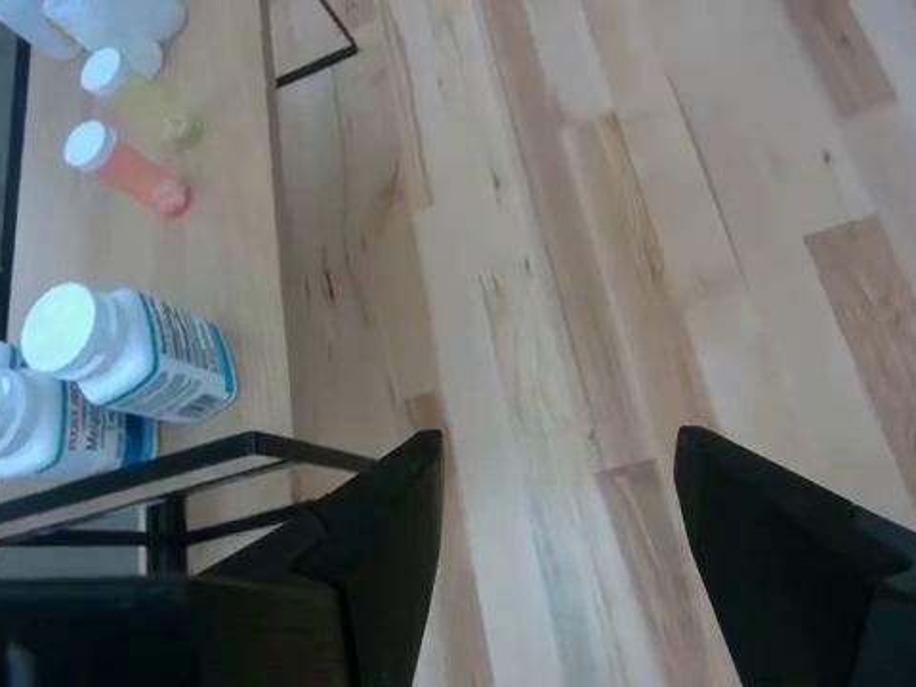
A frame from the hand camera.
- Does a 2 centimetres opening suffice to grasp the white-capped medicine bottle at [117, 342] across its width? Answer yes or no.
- No.
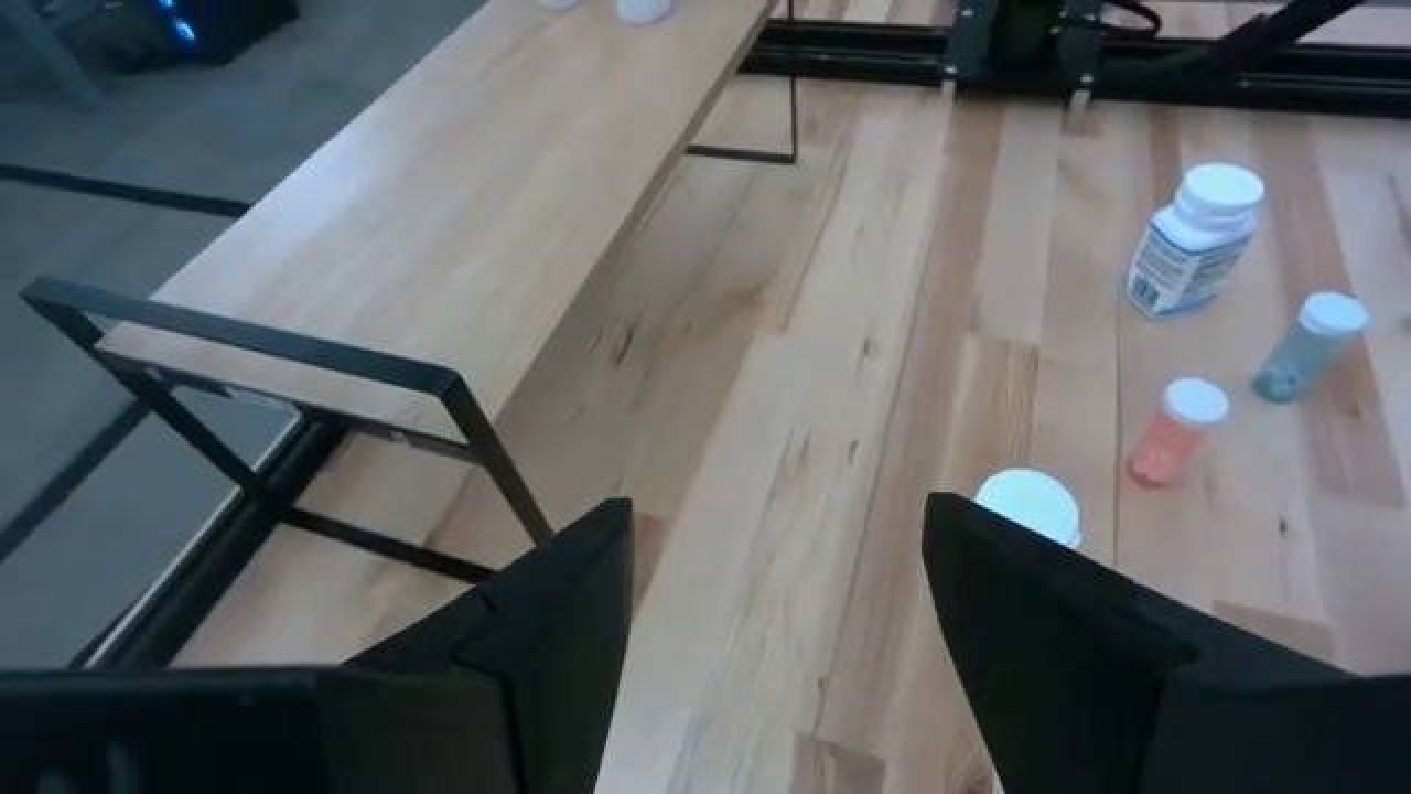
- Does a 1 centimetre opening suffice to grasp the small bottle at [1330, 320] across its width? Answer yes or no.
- No.
